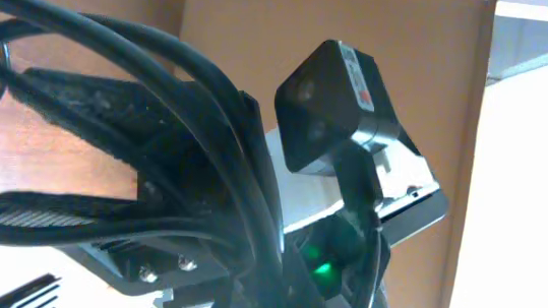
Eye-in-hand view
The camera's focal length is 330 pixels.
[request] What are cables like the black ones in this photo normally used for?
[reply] They are normally used to carry power or data between devices.
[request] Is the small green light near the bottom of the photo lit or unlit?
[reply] Lit
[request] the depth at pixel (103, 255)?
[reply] around 12.5 cm
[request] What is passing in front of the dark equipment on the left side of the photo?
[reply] Thick black cables are passing in front of it.
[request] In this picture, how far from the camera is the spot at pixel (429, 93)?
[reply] around 83.9 cm
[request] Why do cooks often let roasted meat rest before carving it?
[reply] Resting helps the meat keep more of its juices when it is cut.
